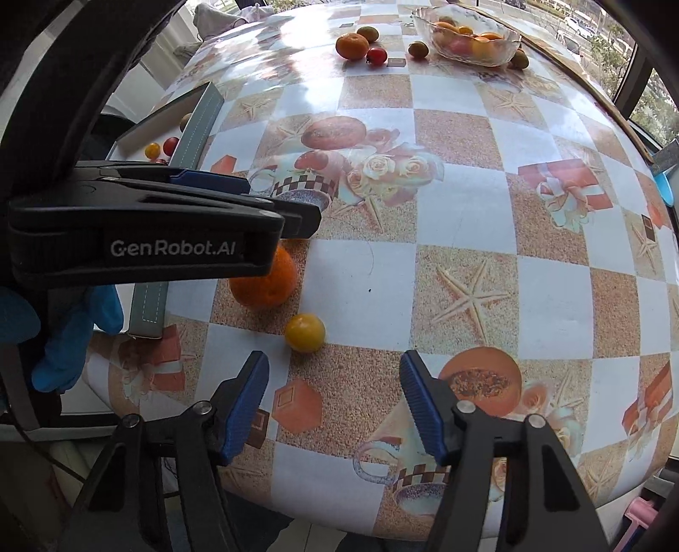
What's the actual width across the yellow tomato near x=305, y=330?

About 21 mm.

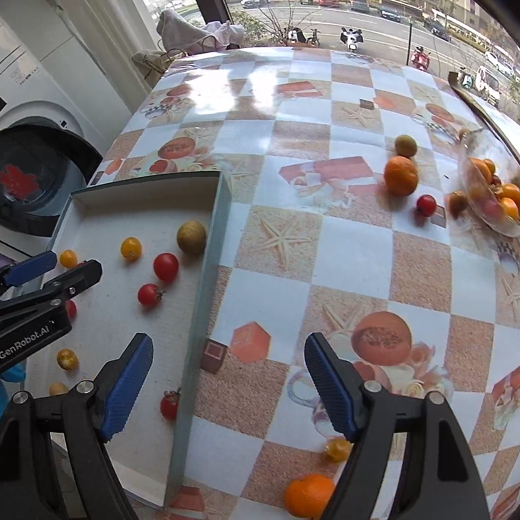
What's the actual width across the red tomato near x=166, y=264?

About 22 mm.

